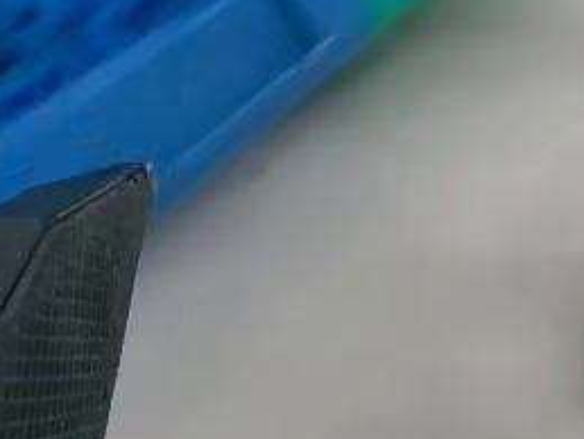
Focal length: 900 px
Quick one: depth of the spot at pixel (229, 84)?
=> Around 18.0cm.
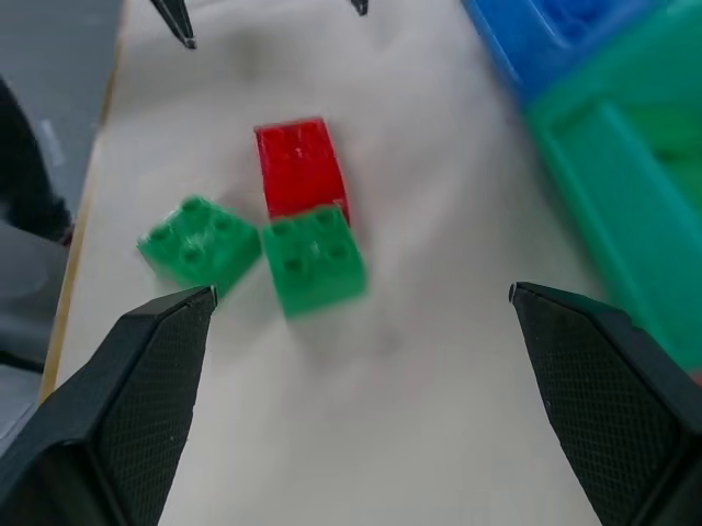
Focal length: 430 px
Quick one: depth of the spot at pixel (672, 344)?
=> Around 12.4cm.
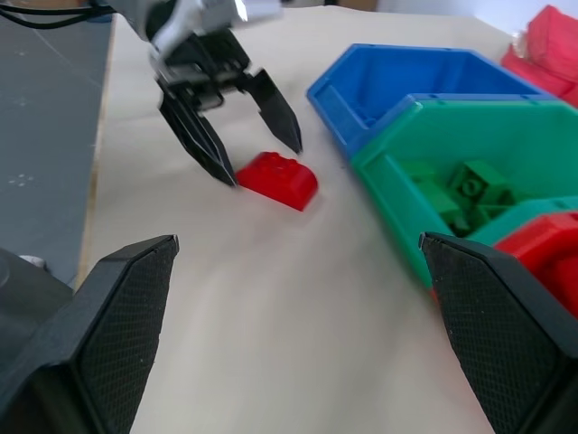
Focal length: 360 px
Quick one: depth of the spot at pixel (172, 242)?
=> Around 9.6cm.
